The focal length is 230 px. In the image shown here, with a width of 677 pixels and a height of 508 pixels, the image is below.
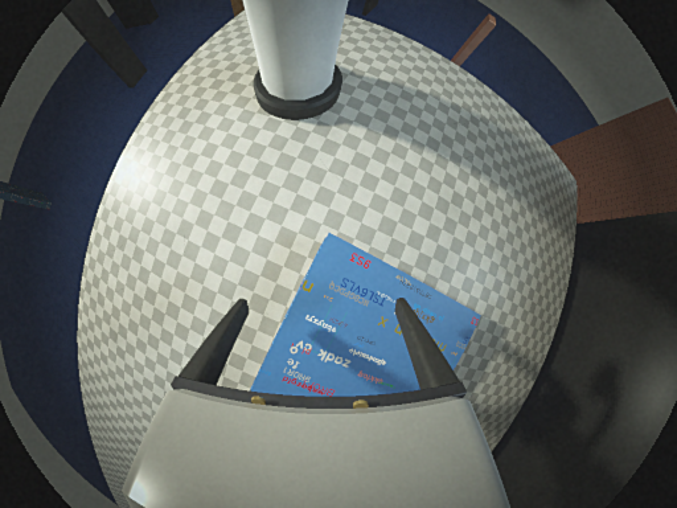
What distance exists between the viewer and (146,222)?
172 mm

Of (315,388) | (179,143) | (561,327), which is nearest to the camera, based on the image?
(315,388)

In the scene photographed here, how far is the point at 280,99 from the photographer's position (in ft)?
0.57

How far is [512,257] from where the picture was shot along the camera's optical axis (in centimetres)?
22.6

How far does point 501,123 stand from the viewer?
23.2cm

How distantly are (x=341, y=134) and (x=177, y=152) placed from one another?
16.8 cm

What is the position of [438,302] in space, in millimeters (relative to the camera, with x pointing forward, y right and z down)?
(172, 81, 39)

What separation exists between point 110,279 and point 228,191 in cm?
17.7

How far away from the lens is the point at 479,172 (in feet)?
0.72

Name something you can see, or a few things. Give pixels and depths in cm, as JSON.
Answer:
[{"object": "book", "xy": [356, 328], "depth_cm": 16.2}]

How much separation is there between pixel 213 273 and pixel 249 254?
1.50 inches

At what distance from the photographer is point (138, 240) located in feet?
0.56

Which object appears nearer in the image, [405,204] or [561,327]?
[405,204]

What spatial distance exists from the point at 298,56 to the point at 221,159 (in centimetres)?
11.7

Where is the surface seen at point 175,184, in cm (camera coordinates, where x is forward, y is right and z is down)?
(17.7, -15.9, -6.8)

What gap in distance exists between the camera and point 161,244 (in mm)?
175

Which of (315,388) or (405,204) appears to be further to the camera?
(405,204)

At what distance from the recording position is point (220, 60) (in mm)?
182
